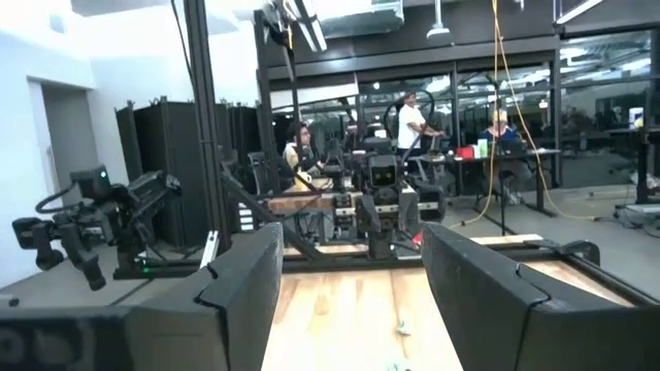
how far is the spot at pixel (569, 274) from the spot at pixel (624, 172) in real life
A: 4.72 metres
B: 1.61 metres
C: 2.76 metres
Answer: A
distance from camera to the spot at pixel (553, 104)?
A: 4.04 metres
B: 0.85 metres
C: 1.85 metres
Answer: A
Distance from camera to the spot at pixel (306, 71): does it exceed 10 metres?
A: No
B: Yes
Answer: A
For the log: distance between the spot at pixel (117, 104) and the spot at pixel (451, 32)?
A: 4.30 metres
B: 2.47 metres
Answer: A
